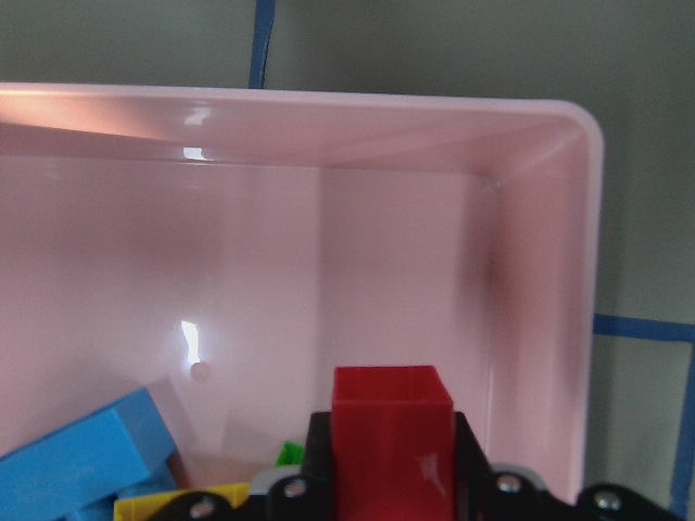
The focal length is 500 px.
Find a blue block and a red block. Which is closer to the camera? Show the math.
Blue block: at (110, 450), depth ≈ 24.1 cm
Red block: at (392, 415), depth ≈ 13.0 cm
Compare the depths: 13.0 < 24.1
Closer: red block
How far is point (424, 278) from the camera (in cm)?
25.9
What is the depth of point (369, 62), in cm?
25.9
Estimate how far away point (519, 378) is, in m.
0.223
